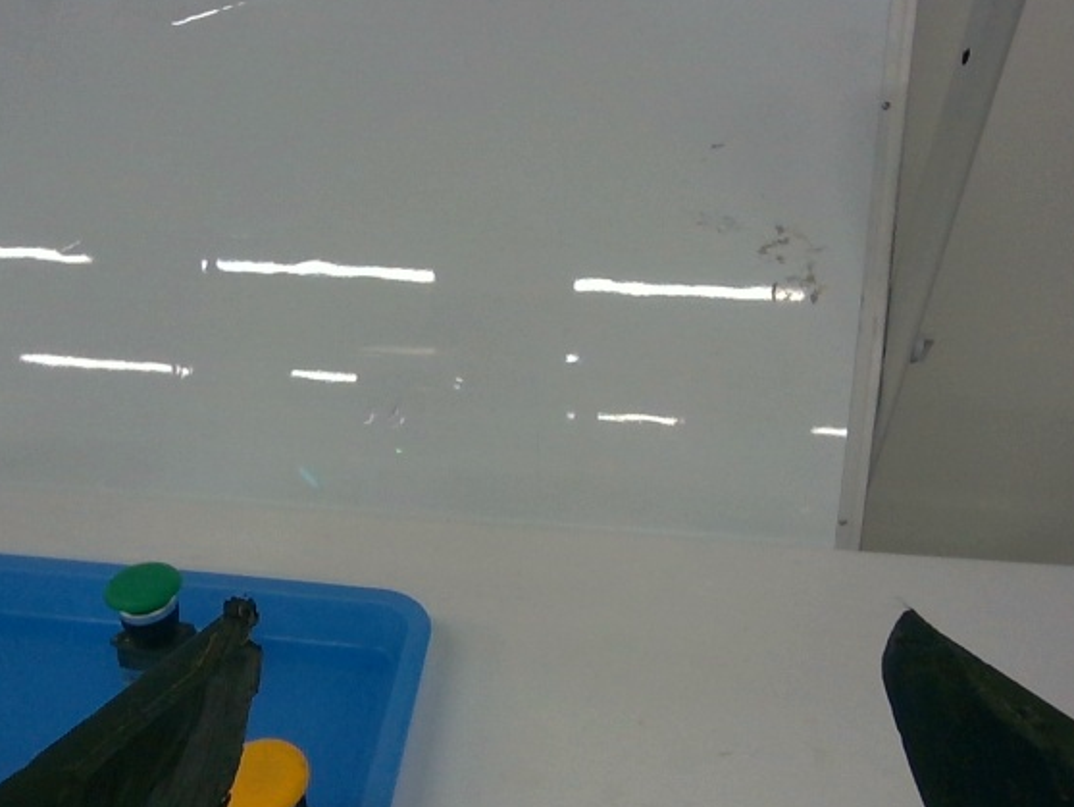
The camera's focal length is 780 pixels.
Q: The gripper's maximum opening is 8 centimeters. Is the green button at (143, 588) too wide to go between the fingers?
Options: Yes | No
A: No
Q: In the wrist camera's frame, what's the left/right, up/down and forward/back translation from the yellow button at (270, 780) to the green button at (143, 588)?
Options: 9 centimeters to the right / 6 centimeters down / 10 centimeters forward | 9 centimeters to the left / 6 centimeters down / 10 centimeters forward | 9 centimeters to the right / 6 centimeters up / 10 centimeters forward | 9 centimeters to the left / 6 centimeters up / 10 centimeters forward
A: 9 centimeters to the left / 6 centimeters up / 10 centimeters forward
